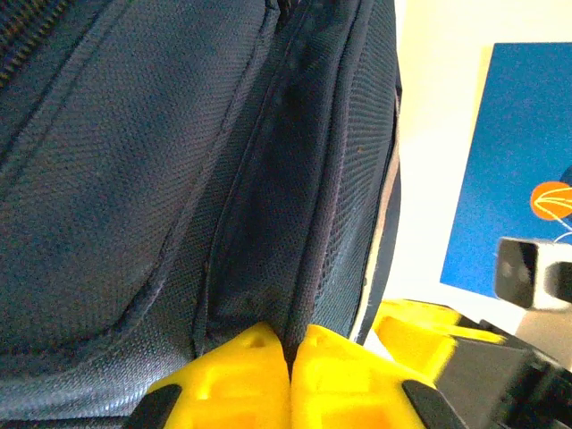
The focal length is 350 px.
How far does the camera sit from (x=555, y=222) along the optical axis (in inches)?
21.71

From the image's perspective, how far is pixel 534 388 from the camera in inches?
6.90

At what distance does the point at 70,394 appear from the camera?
0.07 m

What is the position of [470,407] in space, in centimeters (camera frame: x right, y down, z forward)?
(9.1, 9.6, 17.2)

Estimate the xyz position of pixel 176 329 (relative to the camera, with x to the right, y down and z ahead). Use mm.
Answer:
(-28, 29, 88)

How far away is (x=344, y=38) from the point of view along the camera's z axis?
9.5cm

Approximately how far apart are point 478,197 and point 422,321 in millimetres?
468

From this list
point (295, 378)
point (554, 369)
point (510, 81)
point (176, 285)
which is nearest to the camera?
point (295, 378)

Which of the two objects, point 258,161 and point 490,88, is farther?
point 490,88

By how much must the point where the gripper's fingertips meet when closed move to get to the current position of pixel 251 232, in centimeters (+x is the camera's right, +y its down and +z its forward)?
(-1.1, -2.9, 0.1)

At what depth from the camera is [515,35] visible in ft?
1.73

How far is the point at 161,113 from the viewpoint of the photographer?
78 millimetres

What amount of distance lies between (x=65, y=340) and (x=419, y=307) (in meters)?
0.21

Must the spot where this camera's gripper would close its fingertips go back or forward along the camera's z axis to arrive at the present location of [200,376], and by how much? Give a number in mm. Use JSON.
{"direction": "back", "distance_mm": 27}

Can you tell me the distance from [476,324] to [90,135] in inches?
9.74

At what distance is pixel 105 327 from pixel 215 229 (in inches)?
1.42

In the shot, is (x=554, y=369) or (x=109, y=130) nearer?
(x=109, y=130)

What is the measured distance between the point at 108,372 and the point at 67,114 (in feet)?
0.18

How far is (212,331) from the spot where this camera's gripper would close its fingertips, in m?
0.02

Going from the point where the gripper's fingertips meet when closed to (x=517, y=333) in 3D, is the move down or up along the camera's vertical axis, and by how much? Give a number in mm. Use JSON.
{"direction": "down", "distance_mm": 174}

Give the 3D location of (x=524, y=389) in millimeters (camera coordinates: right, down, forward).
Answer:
(120, 89, 175)

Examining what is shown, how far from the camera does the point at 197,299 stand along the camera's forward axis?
3.68 inches

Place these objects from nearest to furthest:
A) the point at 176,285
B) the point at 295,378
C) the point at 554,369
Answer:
the point at 295,378 → the point at 176,285 → the point at 554,369

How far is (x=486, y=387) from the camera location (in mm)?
171

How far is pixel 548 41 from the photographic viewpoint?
0.51 m
